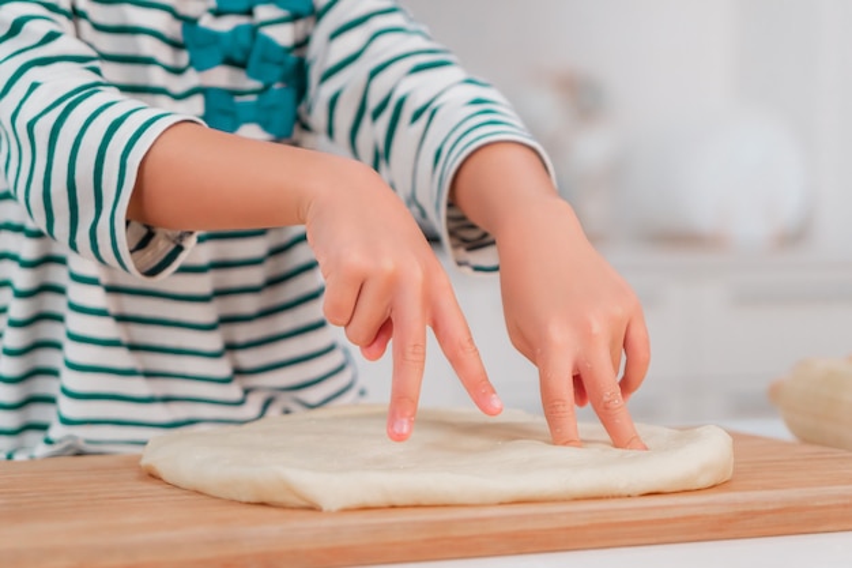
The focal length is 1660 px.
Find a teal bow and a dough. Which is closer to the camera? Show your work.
Teal bow: at (244, 53), depth ~ 83.4 cm
Dough: at (428, 462), depth ~ 62.9 cm
Comparison: 62.9 < 83.4
Answer: dough
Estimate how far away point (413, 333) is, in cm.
60.6
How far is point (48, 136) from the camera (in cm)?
68.1
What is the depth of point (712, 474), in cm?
61.6
